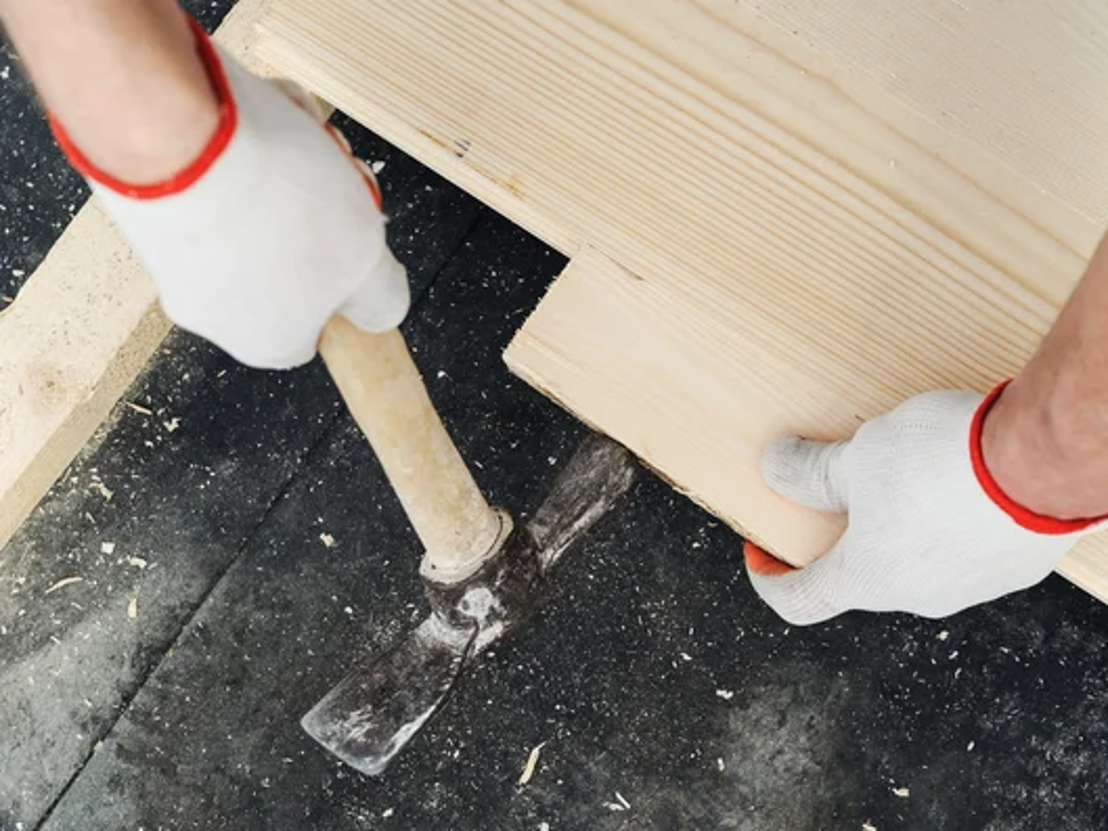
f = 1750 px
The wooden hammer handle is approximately 1.3 inches in width.
